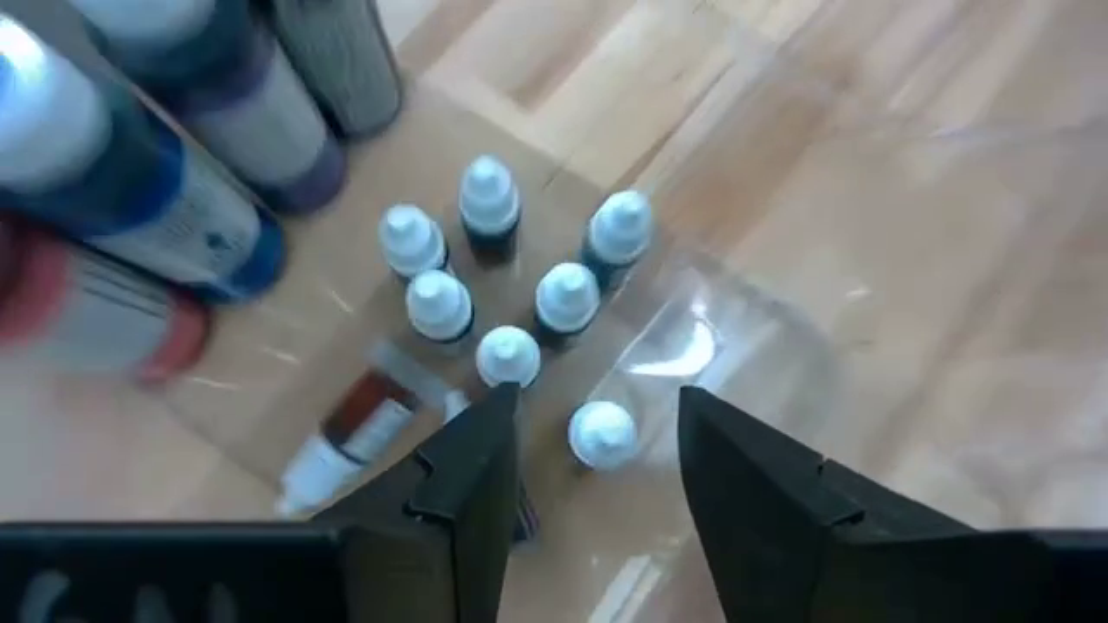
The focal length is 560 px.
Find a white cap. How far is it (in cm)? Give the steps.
Location: (601, 424)
Edge pixels: (568, 436), (636, 436)
Size in the image = 636 - 568 = 68 px
True size ~ 1.7 cm
Depth = focal length * true size / size in the image = 560 * 1.7 / 68 = 14.0 cm
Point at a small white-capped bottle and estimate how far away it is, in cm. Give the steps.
Location: (566, 293)
Edge pixels: (535, 305), (599, 305)
Size in the image = 599 - 535 = 64 px
True size ~ 1.7 cm
Depth = focal length * true size / size in the image = 560 * 1.7 / 64 = 14.9 cm
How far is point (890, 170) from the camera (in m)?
0.212
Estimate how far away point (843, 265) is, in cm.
20.2
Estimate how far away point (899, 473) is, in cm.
18.5
